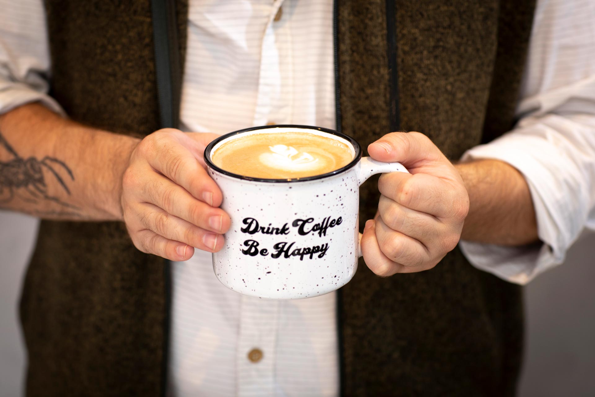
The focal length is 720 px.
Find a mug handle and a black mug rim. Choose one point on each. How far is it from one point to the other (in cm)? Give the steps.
Mug handle: pixel (371, 170), depth ≈ 43.0 cm
Black mug rim: pixel (283, 180), depth ≈ 39.2 cm
Offset across the image ≈ 5.2 cm
Depth offset = 43.0 - 39.2 = 3.8 cm
Total distance = sqrt(offset across the image^2 + depth offset^2) = sqrt(5.2^2 + 3.8^2) = 6.4 cm
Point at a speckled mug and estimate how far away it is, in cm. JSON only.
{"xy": [292, 225], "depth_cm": 40.4}
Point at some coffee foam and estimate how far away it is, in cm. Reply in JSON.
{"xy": [282, 154], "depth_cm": 43.9}
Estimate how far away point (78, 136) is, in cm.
56.7
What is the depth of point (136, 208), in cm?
46.2
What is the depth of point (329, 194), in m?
0.404
